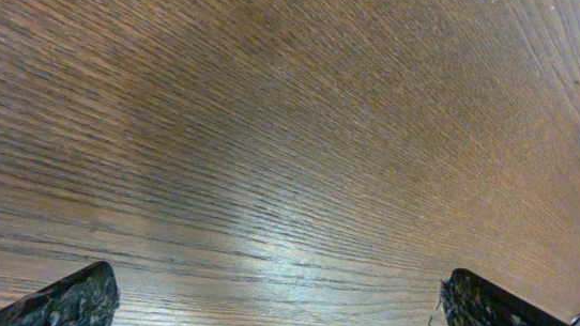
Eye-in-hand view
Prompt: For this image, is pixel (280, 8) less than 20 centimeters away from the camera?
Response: Yes

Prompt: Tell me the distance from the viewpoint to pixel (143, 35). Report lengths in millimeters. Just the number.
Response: 92

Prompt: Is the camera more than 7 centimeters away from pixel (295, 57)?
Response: Yes

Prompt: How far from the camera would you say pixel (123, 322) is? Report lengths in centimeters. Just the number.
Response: 12

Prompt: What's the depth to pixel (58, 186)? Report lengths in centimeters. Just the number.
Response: 10

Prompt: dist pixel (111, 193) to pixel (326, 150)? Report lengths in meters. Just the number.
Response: 0.08

